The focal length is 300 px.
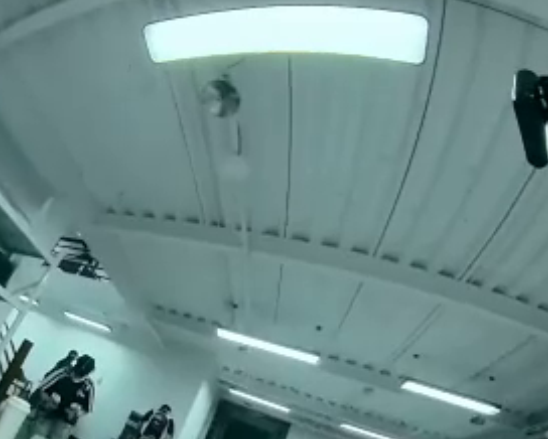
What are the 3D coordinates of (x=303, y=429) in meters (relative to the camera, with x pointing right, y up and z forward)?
(0.926, -4.228, 5.640)

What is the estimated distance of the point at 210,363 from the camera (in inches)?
195.72

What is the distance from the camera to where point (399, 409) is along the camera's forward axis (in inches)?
190.57

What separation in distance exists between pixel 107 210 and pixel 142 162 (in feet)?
3.13

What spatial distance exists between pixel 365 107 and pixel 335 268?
1.26 metres

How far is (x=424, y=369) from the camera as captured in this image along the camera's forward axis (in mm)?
3749

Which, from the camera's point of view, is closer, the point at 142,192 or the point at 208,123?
the point at 208,123

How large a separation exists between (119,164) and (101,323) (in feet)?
12.78

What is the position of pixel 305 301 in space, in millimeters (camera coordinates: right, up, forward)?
(369, -871, 3439)

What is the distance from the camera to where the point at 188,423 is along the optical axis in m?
4.24

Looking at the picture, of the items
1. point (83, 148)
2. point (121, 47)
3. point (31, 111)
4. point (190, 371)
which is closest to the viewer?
point (121, 47)

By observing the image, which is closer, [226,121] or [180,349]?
[226,121]

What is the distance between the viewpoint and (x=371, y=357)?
153.94 inches

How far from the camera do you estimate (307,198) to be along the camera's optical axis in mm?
2496

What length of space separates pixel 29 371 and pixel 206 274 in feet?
14.94

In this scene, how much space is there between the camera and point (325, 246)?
9.118 feet

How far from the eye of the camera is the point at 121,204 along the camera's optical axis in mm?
2985

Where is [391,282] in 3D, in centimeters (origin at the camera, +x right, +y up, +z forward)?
(97.1, -46.6, 259.4)

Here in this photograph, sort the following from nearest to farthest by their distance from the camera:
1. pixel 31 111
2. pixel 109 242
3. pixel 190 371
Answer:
pixel 31 111 < pixel 109 242 < pixel 190 371

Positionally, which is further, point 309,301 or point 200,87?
point 309,301

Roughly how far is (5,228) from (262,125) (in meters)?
1.92

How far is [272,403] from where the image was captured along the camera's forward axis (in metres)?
5.26

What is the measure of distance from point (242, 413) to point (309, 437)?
1.52 m
